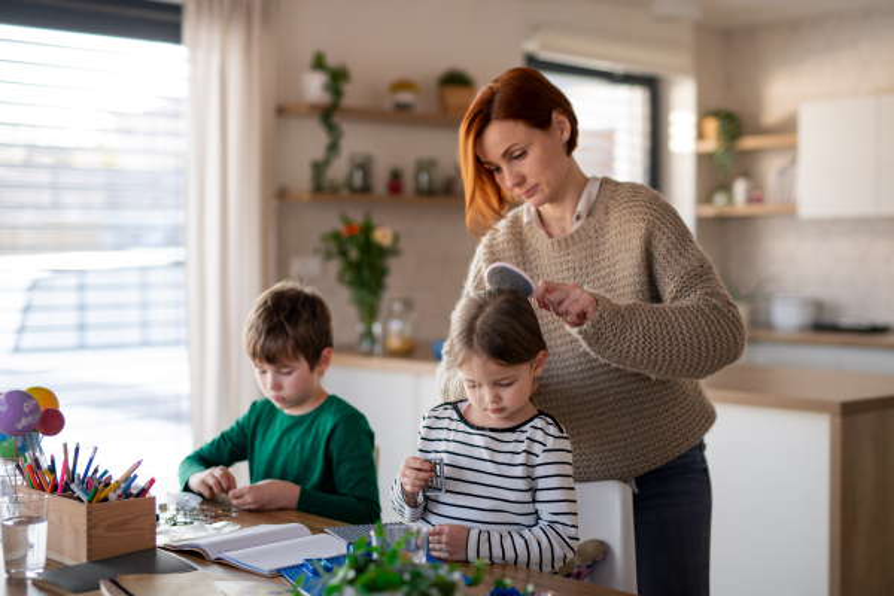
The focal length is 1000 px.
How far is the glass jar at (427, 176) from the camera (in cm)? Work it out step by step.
Endpoints: (426, 158), (424, 195)
True size ≈ 17.1 cm
Size in pixels = √((426 - 424)² + (195 - 158)²) = 37 px
Distance from the camera = focal length · true size / size in pixels = 1000 · 17.1 / 37 = 462.2 cm
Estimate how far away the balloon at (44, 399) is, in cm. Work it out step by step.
Endpoints: (25, 390), (59, 408)
True size ≈ 6.8 cm
Size in pixels = √((59 - 25)² + (408 - 390)²) = 38 px
Distance from the camera = focal length · true size / size in pixels = 1000 · 6.8 / 38 = 178.9 cm
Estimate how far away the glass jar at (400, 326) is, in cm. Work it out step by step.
Endpoints: (400, 298), (400, 356)
True size ≈ 23.6 cm
Size in pixels = 356 - 298 = 58 px
Distance from the camera = focal length · true size / size in pixels = 1000 · 23.6 / 58 = 406.9 cm
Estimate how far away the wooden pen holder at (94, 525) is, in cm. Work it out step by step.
Endpoints: (47, 527), (156, 528)
True size ≈ 17.0 cm
Size in pixels = √((156 - 47)² + (528 - 527)²) = 109 px
Distance from the camera = focal length · true size / size in pixels = 1000 · 17.0 / 109 = 156.0 cm
